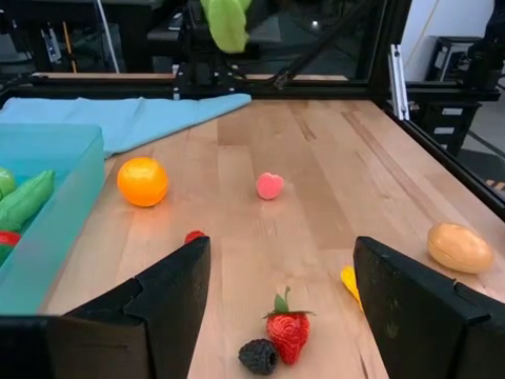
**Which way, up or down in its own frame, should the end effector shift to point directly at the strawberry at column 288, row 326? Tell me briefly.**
Move the gripper down.

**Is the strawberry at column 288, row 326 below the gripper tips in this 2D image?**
Yes.

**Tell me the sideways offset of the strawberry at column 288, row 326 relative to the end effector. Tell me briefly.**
About 0.015 metres right, I think.

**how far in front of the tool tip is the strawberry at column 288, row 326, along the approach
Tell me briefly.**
Roughly 0.099 metres.

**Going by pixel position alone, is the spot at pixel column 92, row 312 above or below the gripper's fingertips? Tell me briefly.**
In the picture, the spot at pixel column 92, row 312 is below the gripper's fingertips.

